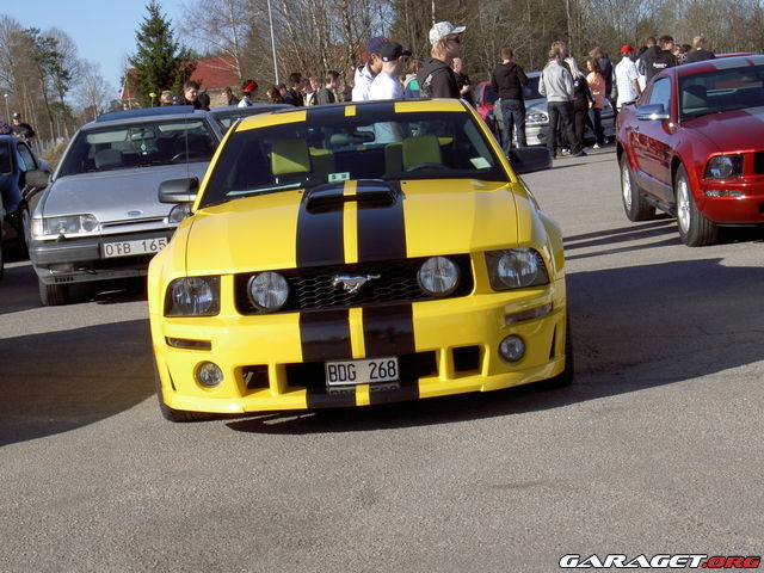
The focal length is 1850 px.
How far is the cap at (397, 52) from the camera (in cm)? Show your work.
Edge pixels: (380, 53), (411, 53)
True span: about 24.2 cm
Span in the image = 411 - 380 = 31 px
Depth = focal length * true span / span in the image = 1850 * 24.2 / 31 = 1444.2 cm
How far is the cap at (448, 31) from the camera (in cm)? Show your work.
Edge pixels: (429, 41), (465, 26)
True span: about 28.7 cm
Span in the image = sqrt((465 - 429)^2 + (41 - 26)^2) = 39 px
Depth = focal length * true span / span in the image = 1850 * 28.7 / 39 = 1361.4 cm
